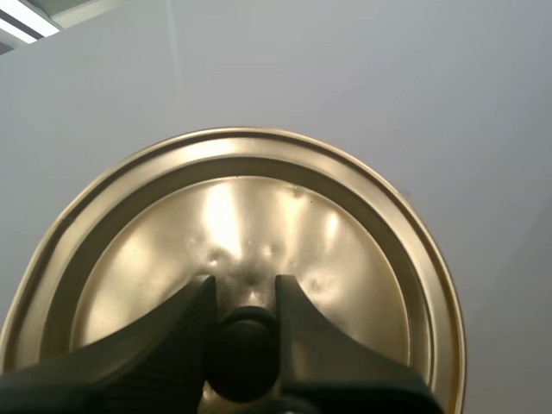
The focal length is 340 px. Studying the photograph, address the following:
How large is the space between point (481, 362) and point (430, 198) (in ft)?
0.853

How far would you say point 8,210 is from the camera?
32.0 cm

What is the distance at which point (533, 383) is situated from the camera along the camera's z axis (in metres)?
0.488

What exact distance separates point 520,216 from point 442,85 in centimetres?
20.2

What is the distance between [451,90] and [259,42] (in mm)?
218

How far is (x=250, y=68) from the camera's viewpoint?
0.348 m

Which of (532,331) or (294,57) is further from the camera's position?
(532,331)

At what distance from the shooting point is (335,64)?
1.154ft

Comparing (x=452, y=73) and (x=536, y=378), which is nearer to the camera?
(x=452, y=73)

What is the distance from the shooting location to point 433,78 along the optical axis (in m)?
0.366

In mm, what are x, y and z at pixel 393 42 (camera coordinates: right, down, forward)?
(120, -174, 357)

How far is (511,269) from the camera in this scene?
439 millimetres

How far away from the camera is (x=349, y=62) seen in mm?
353

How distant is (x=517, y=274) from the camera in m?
0.443

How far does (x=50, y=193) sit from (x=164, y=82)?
15.7 cm

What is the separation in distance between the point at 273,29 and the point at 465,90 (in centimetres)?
22.3

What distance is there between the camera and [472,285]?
43.5cm

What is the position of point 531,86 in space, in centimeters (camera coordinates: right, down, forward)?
(29.1, -13.8, 38.7)

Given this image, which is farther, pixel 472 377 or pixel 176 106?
pixel 472 377

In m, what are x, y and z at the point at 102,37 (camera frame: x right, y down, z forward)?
(-0.182, -0.169, 0.335)

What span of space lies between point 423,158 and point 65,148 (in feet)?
1.239
